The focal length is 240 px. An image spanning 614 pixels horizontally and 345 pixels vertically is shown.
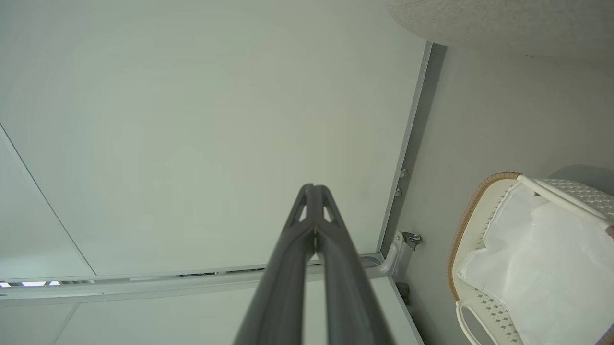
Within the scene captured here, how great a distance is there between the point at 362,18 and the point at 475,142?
41.8 cm

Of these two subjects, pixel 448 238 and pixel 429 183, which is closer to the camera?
pixel 448 238

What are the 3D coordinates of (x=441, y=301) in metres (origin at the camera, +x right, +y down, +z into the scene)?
(0.419, 0.405, 0.723)

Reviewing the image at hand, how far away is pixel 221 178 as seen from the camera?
0.752 meters

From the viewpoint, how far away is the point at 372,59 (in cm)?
63.2

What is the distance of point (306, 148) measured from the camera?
74.5 cm

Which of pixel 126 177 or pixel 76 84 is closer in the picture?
pixel 76 84

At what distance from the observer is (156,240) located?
2.749ft

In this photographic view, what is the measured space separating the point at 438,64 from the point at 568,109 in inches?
15.22

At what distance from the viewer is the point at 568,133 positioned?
37.3 centimetres

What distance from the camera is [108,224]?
77.2cm

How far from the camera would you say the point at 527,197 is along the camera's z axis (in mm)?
378

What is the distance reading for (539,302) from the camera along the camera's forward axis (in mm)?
373

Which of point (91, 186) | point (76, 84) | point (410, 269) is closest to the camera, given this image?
point (76, 84)

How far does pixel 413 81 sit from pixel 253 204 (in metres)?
0.640

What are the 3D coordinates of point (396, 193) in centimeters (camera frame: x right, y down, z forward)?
(35.2, 8.5, 92.0)

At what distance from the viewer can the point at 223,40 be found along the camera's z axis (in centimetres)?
57.3

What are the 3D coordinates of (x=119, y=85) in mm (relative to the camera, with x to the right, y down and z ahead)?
(-477, -220, 581)

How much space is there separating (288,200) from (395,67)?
20.86 inches

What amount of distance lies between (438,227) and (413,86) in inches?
17.10

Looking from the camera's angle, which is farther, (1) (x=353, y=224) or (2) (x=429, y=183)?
(1) (x=353, y=224)

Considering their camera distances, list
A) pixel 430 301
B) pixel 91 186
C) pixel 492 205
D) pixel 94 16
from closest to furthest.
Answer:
pixel 492 205 → pixel 94 16 → pixel 91 186 → pixel 430 301

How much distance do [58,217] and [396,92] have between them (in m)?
1.148
